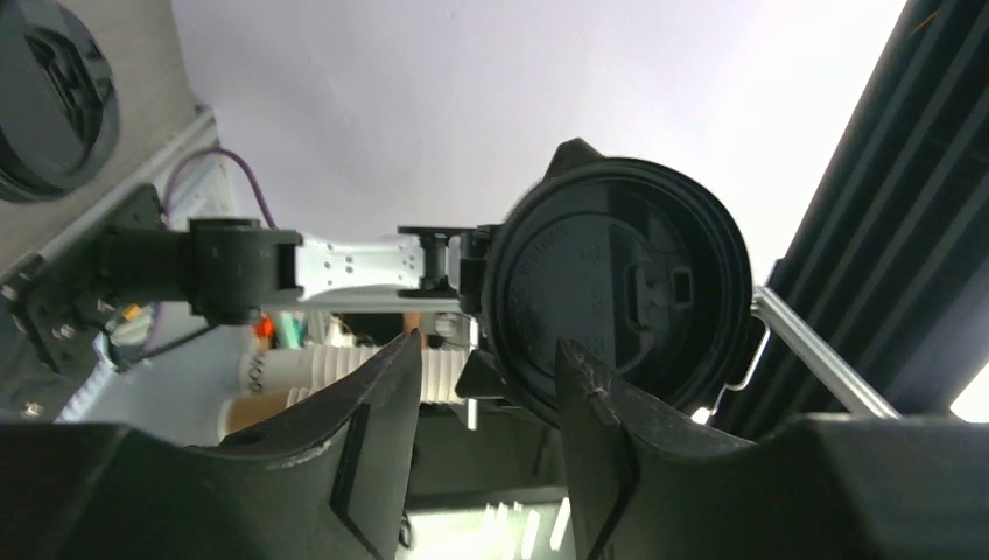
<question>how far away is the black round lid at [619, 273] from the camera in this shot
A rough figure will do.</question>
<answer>About 17 cm</answer>
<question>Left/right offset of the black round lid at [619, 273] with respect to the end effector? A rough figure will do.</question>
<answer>Right by 4 cm</answer>
